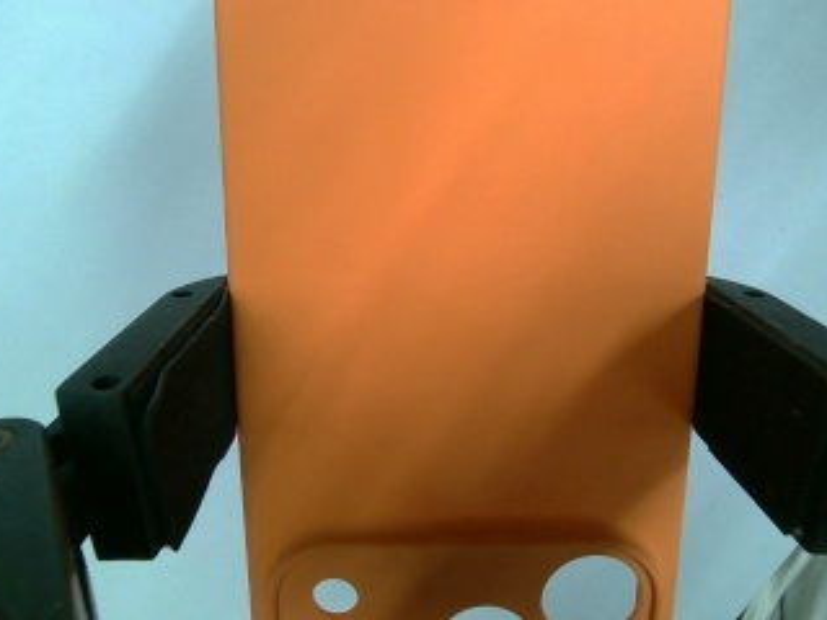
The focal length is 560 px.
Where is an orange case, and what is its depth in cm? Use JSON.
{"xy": [469, 138], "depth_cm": 7.8}
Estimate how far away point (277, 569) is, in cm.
8.8
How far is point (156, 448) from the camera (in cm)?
6.5
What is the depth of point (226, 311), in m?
0.084
